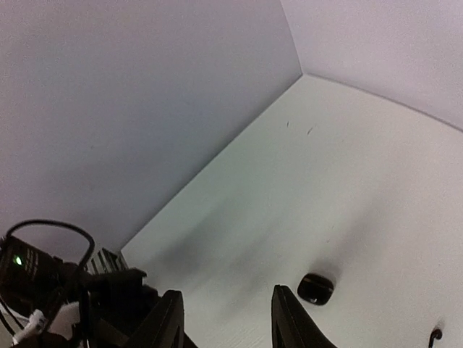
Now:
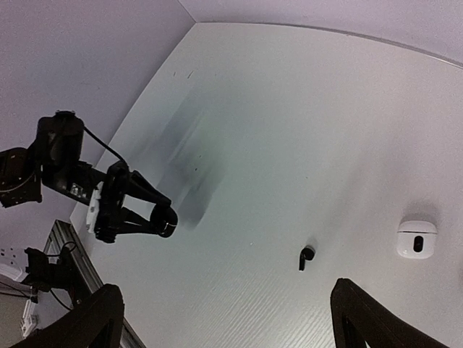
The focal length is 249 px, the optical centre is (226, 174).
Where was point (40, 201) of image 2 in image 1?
moved
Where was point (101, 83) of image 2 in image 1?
[205, 108]
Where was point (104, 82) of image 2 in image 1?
[208, 108]
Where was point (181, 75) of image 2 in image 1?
[297, 127]
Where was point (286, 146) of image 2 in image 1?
[422, 233]
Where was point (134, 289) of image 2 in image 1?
out of view
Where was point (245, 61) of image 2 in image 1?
[374, 135]
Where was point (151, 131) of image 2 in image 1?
[261, 182]
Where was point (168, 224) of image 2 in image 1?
moved
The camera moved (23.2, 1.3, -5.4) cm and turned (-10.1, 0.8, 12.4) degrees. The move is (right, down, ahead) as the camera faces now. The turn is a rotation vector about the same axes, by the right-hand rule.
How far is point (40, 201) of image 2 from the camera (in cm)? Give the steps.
Same point in image 1: it moved, so can't triangulate
Depth ≈ 30.9 cm
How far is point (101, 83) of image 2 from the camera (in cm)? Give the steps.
Same point in image 1: (205, 108)
Lens distortion: too large to triangulate
Depth ≈ 57.1 cm
